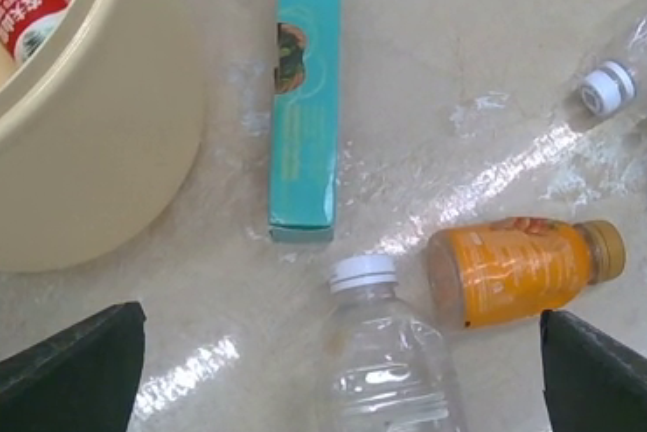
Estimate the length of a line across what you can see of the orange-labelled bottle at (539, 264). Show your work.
True size ≈ 12.2 cm
Opposite edges: (431, 284), (624, 250)
Size in the image = √((624 − 431)² + (284 − 250)²) = 196 px
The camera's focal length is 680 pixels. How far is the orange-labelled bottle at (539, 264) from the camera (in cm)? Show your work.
Depth = focal length × true size / size in the image = 680 × 12.2 / 196 = 42.3 cm
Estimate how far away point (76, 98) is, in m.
0.239
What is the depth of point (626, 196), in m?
0.472
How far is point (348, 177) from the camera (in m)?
0.462
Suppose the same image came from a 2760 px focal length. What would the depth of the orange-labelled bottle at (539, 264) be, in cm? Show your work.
Depth = focal length × true size / size in the image = 2760 × 12.2 / 196 = 171.8 cm
